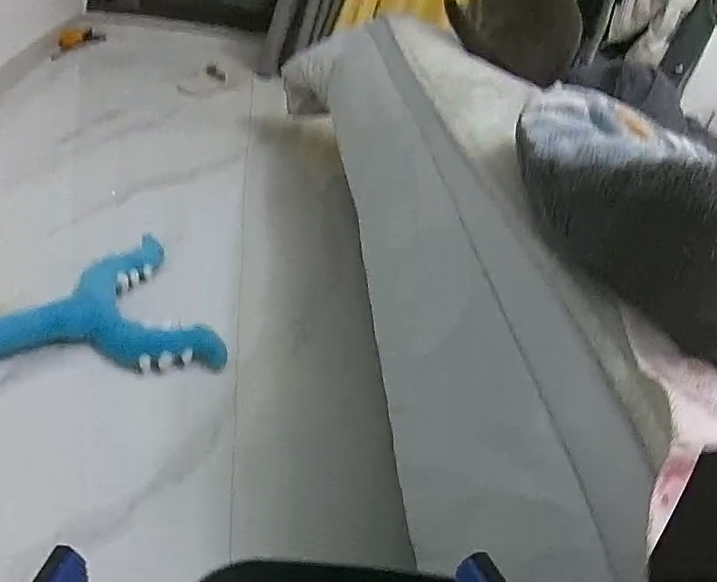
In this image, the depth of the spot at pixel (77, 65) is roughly 1471 millimeters.
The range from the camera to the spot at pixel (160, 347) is 700 millimeters.
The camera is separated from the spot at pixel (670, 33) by 1677 millimeters.
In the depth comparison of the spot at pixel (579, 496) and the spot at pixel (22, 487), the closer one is the spot at pixel (579, 496).
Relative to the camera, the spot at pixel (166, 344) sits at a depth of 705 millimeters.
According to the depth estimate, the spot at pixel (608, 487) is 283 millimeters from the camera.
